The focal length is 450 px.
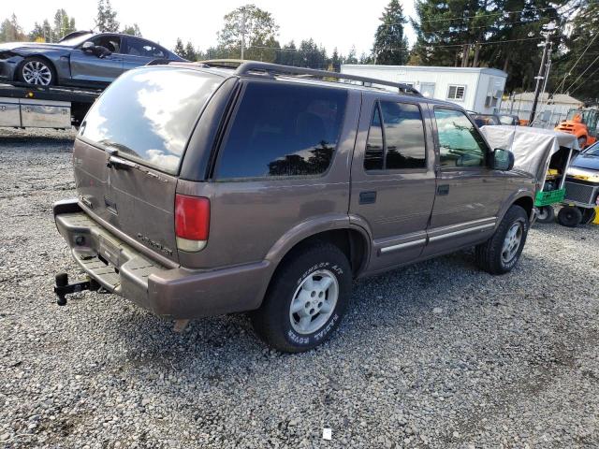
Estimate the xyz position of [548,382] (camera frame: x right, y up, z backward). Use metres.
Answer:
(1.81, -1.15, -3.24)

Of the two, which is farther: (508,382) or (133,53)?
(133,53)

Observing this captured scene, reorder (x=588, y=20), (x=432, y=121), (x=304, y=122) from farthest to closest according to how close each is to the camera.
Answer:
(x=588, y=20) → (x=432, y=121) → (x=304, y=122)

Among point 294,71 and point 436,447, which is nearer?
point 436,447

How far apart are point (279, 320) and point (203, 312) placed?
1.92ft

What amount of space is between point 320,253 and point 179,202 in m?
1.07

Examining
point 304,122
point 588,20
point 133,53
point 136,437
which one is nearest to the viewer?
point 136,437

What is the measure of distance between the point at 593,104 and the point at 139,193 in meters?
58.4

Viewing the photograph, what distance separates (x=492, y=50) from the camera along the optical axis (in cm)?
4400

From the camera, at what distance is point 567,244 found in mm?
7012

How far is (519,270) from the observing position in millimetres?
5531

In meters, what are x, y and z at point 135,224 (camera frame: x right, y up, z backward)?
(-1.05, 0.00, -2.86)

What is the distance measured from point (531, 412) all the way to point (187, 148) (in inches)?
107

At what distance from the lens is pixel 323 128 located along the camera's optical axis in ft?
9.95

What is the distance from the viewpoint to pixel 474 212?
14.8 ft

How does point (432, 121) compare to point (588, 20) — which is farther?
point (588, 20)

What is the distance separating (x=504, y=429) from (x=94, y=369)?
2.58m

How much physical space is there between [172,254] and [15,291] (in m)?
2.03

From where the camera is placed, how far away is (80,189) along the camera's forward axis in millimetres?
3502

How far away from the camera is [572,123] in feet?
69.3

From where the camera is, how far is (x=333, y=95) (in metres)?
3.12

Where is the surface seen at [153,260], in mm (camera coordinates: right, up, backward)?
(-900, -223, -2760)

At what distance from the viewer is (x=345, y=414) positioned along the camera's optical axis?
2701 millimetres
